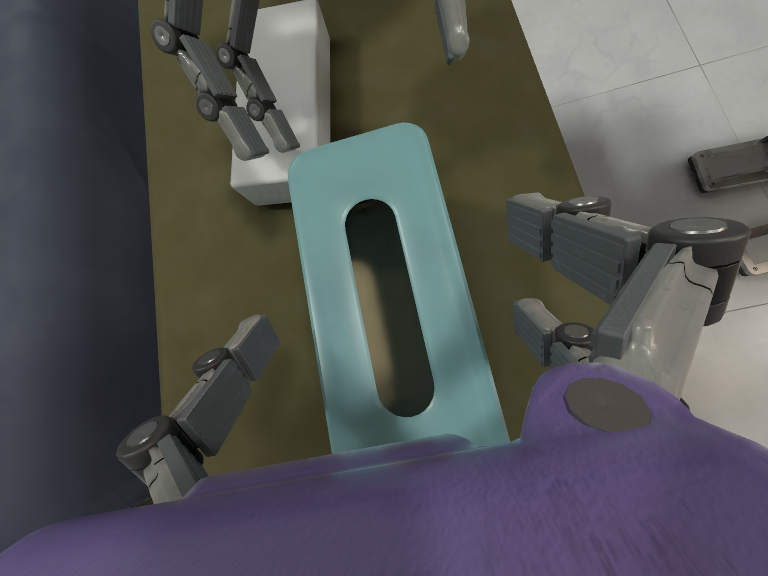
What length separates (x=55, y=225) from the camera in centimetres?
32.5

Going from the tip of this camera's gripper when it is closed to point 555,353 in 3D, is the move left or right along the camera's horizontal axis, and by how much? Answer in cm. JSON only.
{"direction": "right", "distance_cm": 6.8}

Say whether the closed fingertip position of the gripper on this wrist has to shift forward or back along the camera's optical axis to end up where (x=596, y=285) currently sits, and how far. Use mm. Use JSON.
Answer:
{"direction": "back", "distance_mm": 69}

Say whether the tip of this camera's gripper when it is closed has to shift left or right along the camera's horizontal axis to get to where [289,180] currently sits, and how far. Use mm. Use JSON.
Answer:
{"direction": "left", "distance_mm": 63}

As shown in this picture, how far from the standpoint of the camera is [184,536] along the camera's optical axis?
2.8 cm

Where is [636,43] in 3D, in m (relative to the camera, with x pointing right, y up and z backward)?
(0.668, 0.647, -0.733)

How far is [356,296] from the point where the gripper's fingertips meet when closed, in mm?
25

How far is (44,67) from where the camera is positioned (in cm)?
35.8

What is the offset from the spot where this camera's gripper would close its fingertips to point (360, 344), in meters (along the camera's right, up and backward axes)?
(-0.015, -0.025, -0.011)

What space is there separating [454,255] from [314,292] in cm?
8.5

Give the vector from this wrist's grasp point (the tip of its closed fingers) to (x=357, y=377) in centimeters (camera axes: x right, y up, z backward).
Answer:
(-1.6, -4.3, -0.9)

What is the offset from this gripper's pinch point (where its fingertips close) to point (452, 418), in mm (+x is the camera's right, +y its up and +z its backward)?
(35, -62, 1)

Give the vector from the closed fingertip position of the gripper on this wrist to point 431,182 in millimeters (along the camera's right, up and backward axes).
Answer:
(27, 71, -20)

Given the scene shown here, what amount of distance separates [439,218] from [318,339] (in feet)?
0.33

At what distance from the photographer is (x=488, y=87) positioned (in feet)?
0.92

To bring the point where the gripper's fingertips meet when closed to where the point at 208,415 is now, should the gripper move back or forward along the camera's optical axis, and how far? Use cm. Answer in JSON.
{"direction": "back", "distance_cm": 4.9}

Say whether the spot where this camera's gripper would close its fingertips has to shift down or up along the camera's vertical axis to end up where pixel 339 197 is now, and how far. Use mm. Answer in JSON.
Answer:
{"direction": "up", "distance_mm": 64}

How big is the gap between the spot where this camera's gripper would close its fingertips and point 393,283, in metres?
0.11

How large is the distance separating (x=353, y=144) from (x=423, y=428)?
0.17 metres

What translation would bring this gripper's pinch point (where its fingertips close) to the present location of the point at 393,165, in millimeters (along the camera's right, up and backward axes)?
(5, 83, -26)
